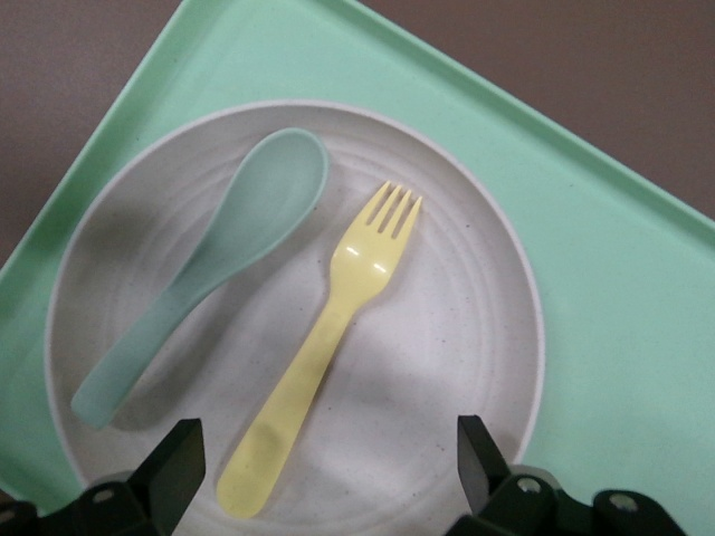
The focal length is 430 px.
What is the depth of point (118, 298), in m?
0.189
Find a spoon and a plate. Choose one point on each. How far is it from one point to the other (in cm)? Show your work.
Spoon: at (276, 184), depth ≈ 18.4 cm
Plate: at (445, 346), depth ≈ 19.1 cm
Offset in the image plane ≈ 10.1 cm
Depth offset = 19.1 - 18.4 = 0.7 cm
Distance = √(offset in the image plane² + depth offset²) = √(10.1² + 0.7²) = 10.1 cm
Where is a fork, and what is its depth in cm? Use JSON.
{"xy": [369, 251], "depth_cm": 18.2}
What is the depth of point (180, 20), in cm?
19.2
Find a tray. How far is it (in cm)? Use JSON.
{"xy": [621, 256], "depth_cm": 19.2}
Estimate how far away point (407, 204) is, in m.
0.189
